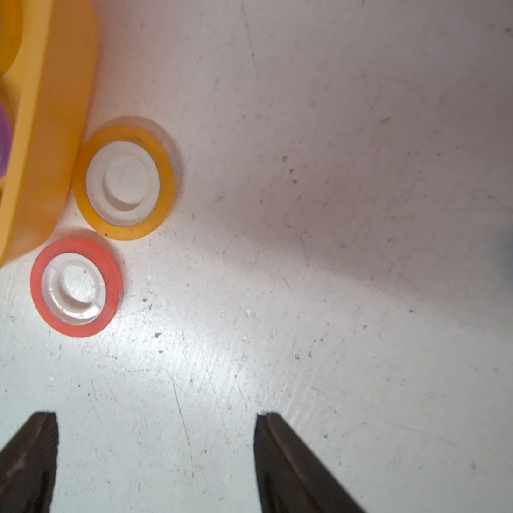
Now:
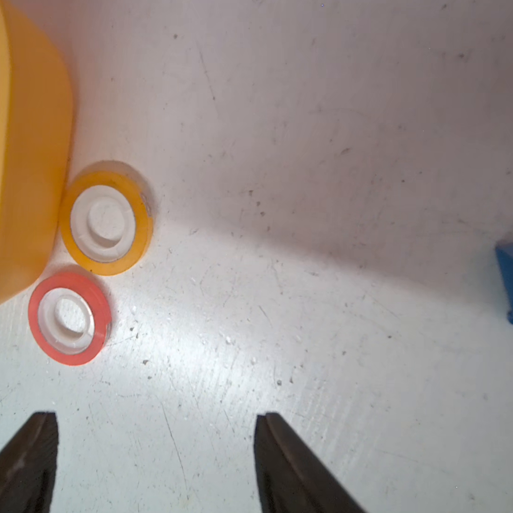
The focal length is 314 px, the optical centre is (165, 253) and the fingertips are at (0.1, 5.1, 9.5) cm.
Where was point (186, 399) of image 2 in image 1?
[198, 374]
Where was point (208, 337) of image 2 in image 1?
[227, 309]
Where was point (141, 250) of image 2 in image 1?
[163, 215]
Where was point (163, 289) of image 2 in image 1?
[182, 258]
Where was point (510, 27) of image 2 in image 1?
out of view
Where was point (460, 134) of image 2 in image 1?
[499, 109]
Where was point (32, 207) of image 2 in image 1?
[53, 155]
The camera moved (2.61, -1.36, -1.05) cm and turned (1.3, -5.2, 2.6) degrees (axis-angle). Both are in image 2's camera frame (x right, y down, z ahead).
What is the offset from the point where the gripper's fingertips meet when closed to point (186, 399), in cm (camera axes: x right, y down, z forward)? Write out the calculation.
Match in image 1: (198, 374)
Lens distortion: small
With the camera's turn undone = (198, 374) rotated by (-1.3, 5.2, -2.6) degrees = (233, 382)
Shift in x = 233 - 186 = 47 px
Pixels from centre = 233 - 165 = 68 px
Depth = (focal length * move right - pixels from centre * move ahead) / shift = (314 * 2.61 - 68 * (-1.05)) / 47 = (819.54 - (-71.4)) / 47 = 890.94 / 47 = 19.0 cm
Right of the camera ~ 1.3 cm
Down from the camera ~ 8.3 cm
Offset = (right, down, depth) - fingertips = (1.3, 8.3, 19.0) - (0.1, 5.1, 9.5) = (1.2, 3.2, 9.5) cm
Between the fingers? no
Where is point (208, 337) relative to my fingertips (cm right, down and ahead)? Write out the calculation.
Match in image 1: (227, 309)
Lens distortion: small
With the camera's turn undone = (227, 309) rotated by (-1.3, 5.2, -2.6) degrees = (260, 314)
Shift in x = 260 - 208 = 52 px
Pixels from centre = 260 - 165 = 95 px
Depth = (focal length * move right - pixels from centre * move ahead) / shift = (314 * 2.61 - 95 * (-1.05)) / 52 = (819.54 - (-99.75)) / 52 = 919.29 / 52 = 17.7 cm
Right of the camera ~ 2.4 cm
Down from the camera ~ 4.4 cm
Offset = (right, down, depth) - fingertips = (2.4, 4.4, 17.7) - (0.1, 5.1, 9.5) = (2.3, -0.7, 8.2) cm
Between the fingers? no
